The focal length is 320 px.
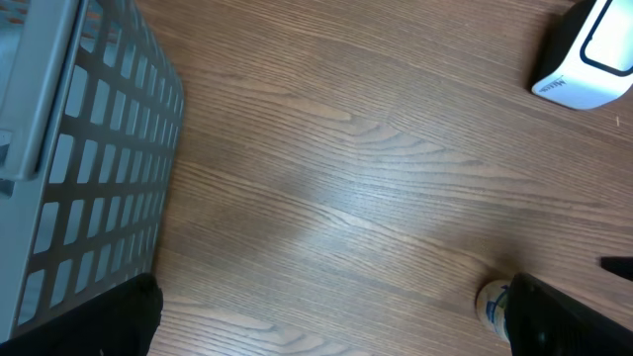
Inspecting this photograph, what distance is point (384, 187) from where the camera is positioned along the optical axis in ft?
1.362

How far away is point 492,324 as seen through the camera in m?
0.388

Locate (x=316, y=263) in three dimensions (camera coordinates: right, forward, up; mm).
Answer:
(-3, 406, -107)

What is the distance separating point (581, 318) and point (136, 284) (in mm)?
103

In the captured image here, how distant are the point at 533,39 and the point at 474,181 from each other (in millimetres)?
215

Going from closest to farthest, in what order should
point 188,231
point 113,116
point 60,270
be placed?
point 60,270, point 113,116, point 188,231

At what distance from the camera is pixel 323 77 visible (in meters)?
0.413

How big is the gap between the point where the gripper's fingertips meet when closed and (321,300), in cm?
33.2

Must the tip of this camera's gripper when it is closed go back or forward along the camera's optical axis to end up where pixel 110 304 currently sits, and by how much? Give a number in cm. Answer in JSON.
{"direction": "back", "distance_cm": 2.1}

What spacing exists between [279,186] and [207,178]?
0.090 meters

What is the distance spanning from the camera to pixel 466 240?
422 mm

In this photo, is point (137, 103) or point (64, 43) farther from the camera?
point (137, 103)

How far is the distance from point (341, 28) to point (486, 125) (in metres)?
0.231

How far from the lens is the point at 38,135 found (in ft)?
0.412

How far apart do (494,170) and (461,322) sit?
206 millimetres

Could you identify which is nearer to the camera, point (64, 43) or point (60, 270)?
point (64, 43)

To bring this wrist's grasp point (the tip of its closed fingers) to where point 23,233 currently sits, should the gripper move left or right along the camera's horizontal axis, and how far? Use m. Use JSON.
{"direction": "left", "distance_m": 0.119}

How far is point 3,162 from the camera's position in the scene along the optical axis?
4.83 inches

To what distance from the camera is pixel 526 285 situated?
0.252 ft

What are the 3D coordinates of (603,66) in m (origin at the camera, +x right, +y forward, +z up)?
(0.333, 0.371, 0.131)

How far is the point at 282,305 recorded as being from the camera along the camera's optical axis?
40.1 cm

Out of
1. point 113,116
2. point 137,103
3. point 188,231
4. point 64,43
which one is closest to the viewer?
point 64,43

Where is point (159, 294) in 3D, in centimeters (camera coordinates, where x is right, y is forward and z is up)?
(-4.8, 9.6, -3.5)

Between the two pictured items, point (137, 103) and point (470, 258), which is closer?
point (137, 103)

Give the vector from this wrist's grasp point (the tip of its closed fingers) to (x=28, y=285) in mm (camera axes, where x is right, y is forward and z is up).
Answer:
(-132, 50, -15)

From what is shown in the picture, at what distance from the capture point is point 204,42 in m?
0.403

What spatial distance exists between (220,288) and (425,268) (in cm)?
26.3
